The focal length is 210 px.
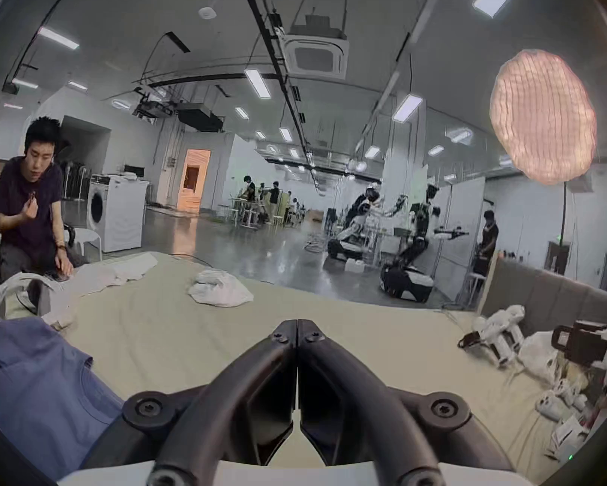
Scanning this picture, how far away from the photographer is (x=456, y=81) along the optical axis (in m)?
3.15

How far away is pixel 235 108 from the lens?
615.9cm

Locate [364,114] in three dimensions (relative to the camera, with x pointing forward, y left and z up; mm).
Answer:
(5971, -2049, 4173)

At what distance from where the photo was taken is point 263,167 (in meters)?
6.99

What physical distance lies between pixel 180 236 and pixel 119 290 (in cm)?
331.1

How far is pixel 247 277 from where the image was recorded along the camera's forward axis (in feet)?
7.89

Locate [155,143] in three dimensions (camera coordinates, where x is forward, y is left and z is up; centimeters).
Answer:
(562.8, 512.6, 338.8)

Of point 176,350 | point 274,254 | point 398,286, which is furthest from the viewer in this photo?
point 274,254

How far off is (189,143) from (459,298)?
824.1 centimetres

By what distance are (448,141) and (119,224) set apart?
861.4cm

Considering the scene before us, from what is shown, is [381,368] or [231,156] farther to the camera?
[231,156]

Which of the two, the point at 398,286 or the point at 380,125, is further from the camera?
the point at 380,125

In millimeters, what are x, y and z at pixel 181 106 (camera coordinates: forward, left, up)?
(4923, 3777, 4172)

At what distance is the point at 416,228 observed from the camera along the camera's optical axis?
2614 mm

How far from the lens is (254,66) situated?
3690mm

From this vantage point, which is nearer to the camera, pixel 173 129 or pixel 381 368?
pixel 381 368

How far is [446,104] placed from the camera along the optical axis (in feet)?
14.38

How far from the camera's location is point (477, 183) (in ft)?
7.21

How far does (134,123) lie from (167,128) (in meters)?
1.23

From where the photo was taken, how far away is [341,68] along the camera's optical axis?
262.2 centimetres

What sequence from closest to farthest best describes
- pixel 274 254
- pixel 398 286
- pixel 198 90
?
pixel 398 286, pixel 274 254, pixel 198 90

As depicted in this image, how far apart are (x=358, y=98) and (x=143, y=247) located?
6.75 m

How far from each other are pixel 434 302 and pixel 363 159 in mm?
5828
